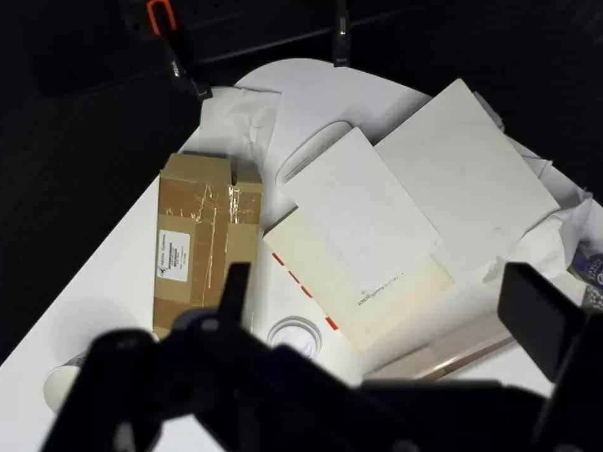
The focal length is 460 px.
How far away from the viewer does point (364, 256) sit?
0.70 m

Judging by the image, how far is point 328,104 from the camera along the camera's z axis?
69.1cm

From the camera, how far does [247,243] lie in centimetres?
63.7

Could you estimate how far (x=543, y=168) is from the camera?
711mm

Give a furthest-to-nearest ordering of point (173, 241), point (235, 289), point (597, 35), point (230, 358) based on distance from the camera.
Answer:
point (597, 35), point (173, 241), point (235, 289), point (230, 358)

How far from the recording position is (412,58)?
4.661 ft

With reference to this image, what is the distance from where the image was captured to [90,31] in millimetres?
1079

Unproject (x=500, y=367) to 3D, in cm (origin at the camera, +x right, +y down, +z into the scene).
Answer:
(28.9, 20.6, 67.8)

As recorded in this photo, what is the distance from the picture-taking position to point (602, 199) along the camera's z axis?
1.47 metres

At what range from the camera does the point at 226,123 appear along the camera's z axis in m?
0.69

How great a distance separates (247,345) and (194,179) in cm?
54.3

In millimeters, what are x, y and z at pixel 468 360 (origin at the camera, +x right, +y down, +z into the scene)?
(246, 199, 689)

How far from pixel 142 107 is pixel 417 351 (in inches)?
44.23

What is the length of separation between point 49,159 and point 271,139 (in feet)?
3.62

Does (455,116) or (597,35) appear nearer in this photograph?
(455,116)

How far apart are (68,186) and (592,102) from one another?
5.443ft

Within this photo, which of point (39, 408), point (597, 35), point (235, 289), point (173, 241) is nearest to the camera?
point (235, 289)

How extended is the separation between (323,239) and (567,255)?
1.170 feet

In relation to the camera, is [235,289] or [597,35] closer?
[235,289]

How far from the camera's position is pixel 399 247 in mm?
698

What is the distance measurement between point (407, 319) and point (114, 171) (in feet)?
3.61

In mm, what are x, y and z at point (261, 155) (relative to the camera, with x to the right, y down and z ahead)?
(-61, -108, 700)

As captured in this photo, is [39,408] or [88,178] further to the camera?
[88,178]
